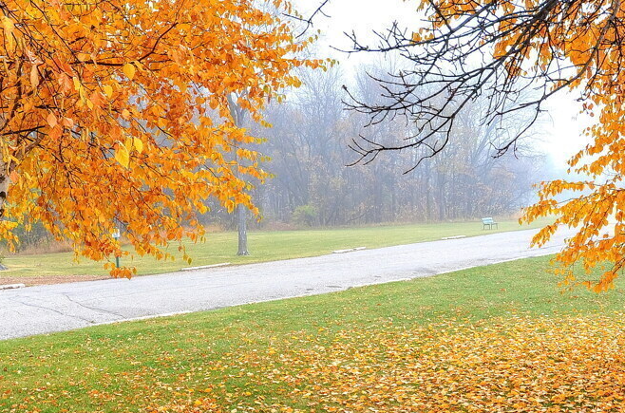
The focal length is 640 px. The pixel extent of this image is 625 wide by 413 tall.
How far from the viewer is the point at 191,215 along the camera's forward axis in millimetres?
7686

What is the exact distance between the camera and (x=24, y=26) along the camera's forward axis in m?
2.93

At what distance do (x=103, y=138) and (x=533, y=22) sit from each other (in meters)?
3.49

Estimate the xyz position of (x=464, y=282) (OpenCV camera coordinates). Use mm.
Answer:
(3956, 1978, 16326)

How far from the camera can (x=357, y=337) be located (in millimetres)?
10642

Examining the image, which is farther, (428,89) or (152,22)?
(428,89)

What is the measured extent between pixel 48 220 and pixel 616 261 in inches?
238

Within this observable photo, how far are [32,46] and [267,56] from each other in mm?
3595

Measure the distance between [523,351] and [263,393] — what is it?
4038mm

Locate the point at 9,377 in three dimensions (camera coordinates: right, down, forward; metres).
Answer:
(-4.10, 2.33, 8.66)

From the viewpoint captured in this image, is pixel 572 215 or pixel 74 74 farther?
pixel 572 215

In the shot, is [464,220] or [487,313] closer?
[487,313]

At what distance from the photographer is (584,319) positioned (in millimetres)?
11651

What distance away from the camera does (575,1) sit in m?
3.92

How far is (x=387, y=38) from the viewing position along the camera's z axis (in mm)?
4251

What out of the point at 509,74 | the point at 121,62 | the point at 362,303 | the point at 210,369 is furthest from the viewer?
the point at 362,303

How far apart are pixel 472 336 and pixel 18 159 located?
744 centimetres

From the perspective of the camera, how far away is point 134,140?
2951mm

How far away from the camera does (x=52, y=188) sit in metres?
7.08

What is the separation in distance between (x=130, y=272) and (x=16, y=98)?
2.46 meters

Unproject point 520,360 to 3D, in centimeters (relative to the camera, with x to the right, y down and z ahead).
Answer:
(292, 216, 879)

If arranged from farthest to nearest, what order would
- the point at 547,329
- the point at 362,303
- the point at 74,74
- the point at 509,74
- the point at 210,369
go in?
the point at 362,303 → the point at 547,329 → the point at 210,369 → the point at 509,74 → the point at 74,74

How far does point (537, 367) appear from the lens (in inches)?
328
